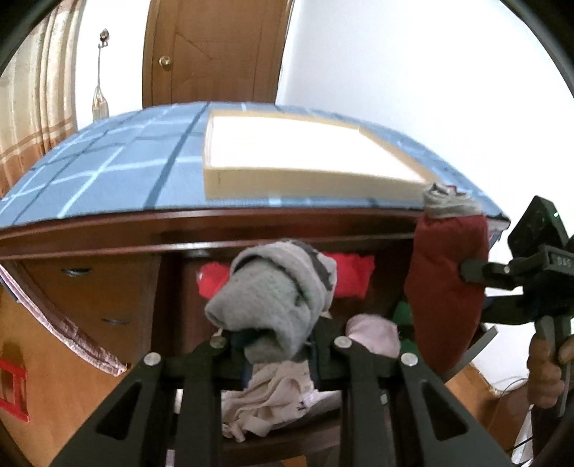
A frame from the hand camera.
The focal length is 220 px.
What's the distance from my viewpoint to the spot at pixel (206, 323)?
24.5 centimetres
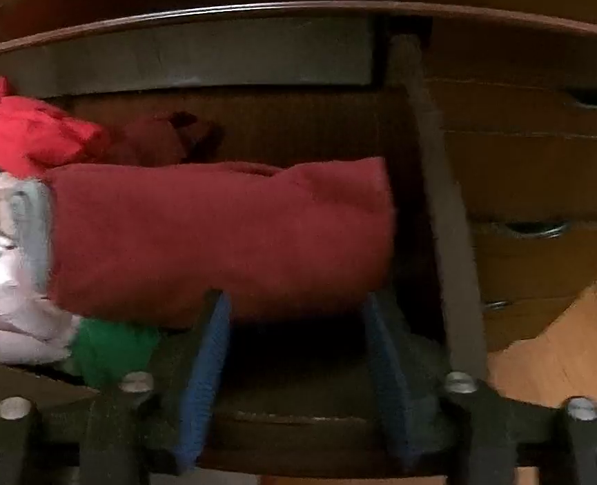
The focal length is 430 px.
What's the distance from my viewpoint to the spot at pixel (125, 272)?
12.8 centimetres
